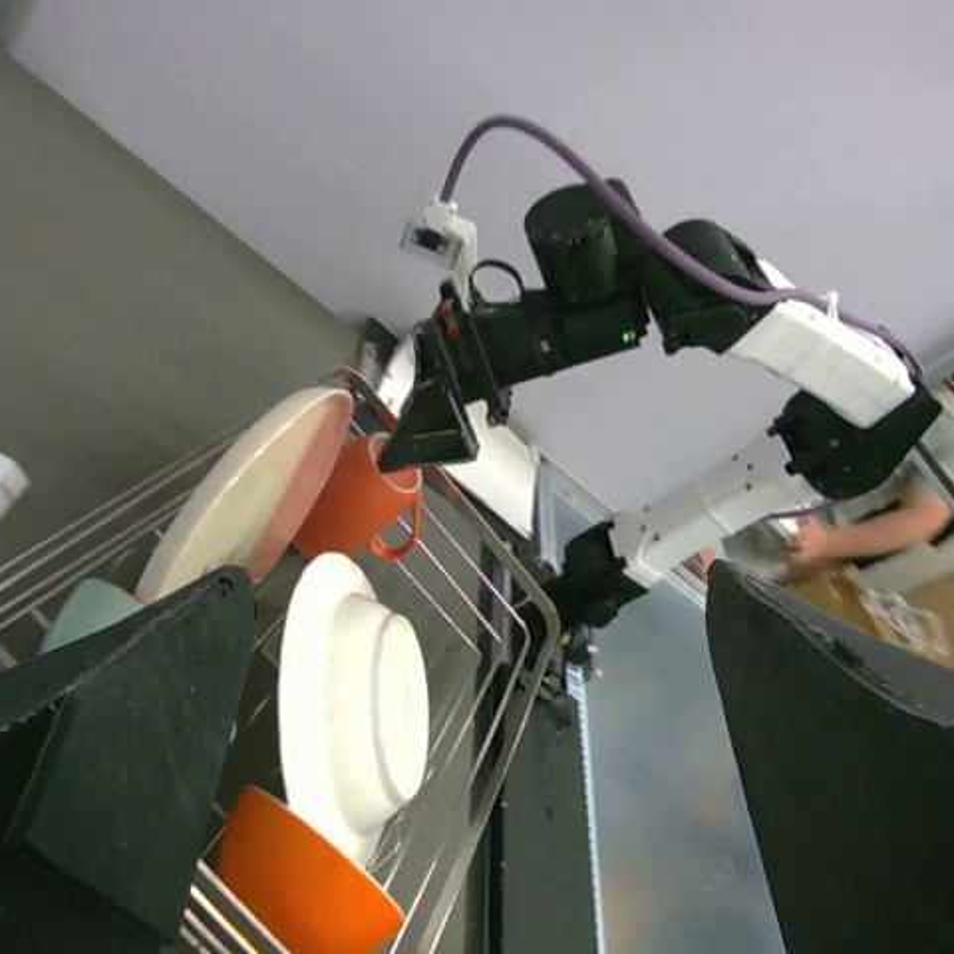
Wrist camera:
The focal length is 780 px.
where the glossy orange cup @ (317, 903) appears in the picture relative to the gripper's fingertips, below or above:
Below
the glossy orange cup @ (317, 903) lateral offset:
Left 0.079 meters
